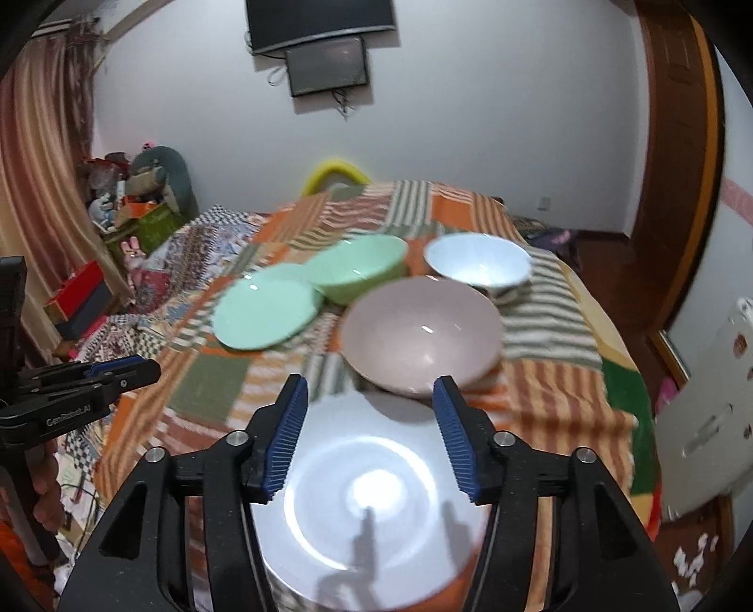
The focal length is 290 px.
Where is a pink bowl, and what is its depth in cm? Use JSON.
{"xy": [412, 332], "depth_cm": 32.5}
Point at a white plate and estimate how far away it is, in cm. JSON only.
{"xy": [370, 523], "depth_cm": 18.9}
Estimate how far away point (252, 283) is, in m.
0.478
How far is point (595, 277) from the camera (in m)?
1.324
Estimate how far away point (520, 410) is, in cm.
22.8
